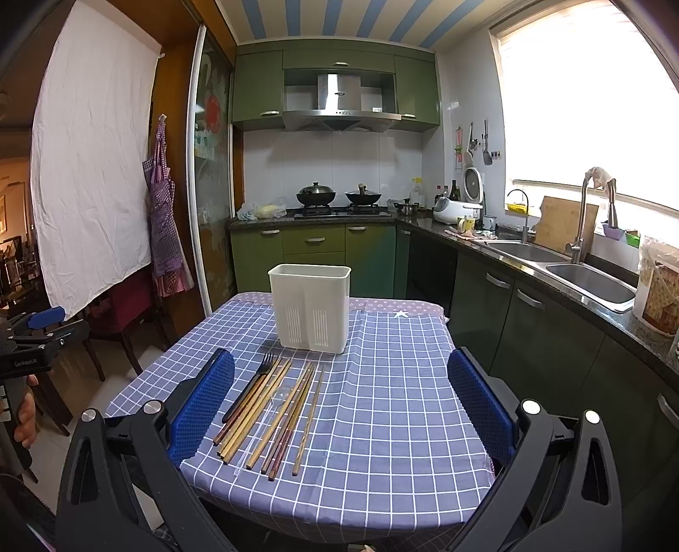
- Would you say the white holder is wider than 9 cm?
= Yes.
- Range to the black fork? Answer in centimetres. Digits only.
= 38
- Quick one: depth of the tablecloth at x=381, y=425? Answer in centimetres. Digits only.
= 32
- How far would I have to move to get from the black fork at x=244, y=390 to the tablecloth in a straight line? Answer in centimetres. Digits only.
= 22
